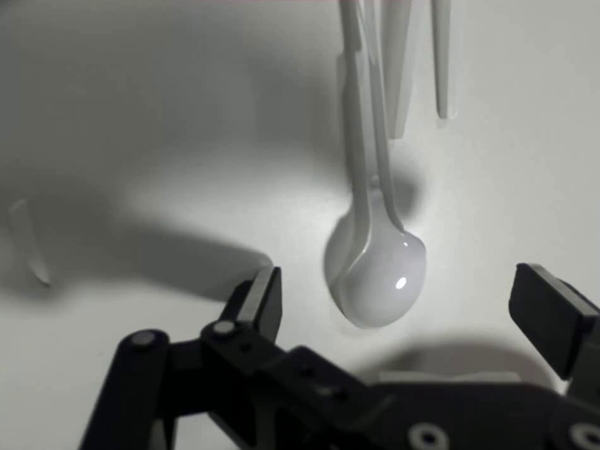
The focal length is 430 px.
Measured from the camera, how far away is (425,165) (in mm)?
162

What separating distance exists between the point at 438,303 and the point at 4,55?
0.183 metres

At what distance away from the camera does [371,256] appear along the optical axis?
0.561 ft

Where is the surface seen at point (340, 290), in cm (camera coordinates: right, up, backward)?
(1.6, -2.6, -17.2)

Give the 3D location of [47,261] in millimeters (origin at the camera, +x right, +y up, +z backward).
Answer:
(-72, -10, -124)

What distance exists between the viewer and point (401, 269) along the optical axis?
0.594ft

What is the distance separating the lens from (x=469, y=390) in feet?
0.276

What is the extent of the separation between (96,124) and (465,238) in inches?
5.92

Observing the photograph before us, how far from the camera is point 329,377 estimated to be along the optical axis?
87 mm

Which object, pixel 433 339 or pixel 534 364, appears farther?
pixel 534 364

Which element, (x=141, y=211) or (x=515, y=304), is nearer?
(x=141, y=211)

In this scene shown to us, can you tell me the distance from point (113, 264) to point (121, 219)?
1.5 cm

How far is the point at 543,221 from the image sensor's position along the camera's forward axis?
20.5 centimetres

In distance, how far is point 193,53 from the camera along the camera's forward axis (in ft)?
0.377

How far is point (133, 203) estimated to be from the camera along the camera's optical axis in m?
0.126

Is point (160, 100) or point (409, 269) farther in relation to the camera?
point (409, 269)

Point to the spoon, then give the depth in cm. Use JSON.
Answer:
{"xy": [379, 284], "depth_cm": 17.9}

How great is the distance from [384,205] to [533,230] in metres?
0.091
